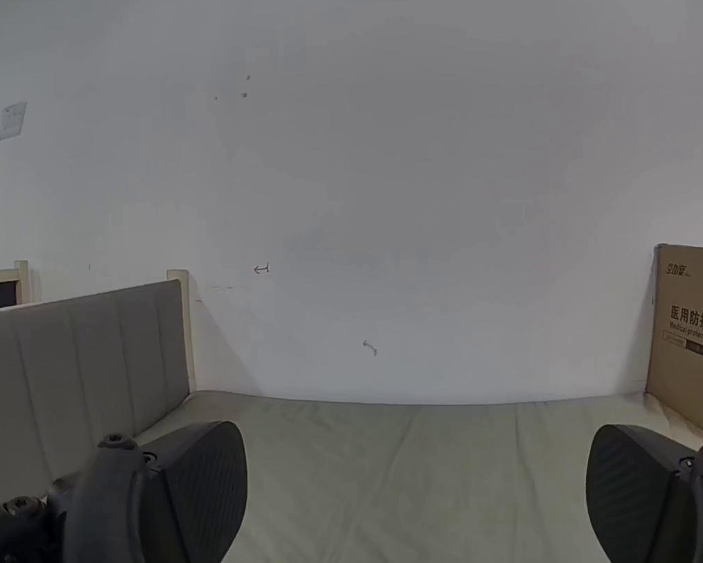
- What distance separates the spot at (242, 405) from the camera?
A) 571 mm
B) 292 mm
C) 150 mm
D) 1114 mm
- D)
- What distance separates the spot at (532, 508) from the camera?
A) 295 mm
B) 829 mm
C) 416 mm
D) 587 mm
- D)
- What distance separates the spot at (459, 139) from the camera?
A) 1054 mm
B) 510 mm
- A)
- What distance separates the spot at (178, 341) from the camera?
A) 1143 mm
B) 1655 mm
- A)
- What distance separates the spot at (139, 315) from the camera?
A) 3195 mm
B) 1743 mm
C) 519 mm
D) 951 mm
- D)
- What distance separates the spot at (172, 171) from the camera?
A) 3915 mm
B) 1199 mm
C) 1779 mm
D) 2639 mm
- B)
